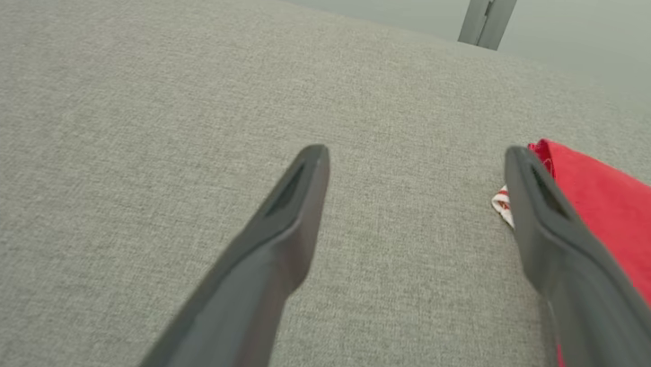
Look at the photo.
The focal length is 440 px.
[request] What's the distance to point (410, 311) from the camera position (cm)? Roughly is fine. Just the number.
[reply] 20
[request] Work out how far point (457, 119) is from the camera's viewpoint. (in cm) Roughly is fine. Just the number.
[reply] 30
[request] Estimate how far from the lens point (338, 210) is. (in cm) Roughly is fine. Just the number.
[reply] 23
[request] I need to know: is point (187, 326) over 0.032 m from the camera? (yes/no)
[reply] yes
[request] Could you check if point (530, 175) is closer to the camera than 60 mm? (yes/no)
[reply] no
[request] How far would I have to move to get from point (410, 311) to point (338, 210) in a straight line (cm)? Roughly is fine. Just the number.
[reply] 6
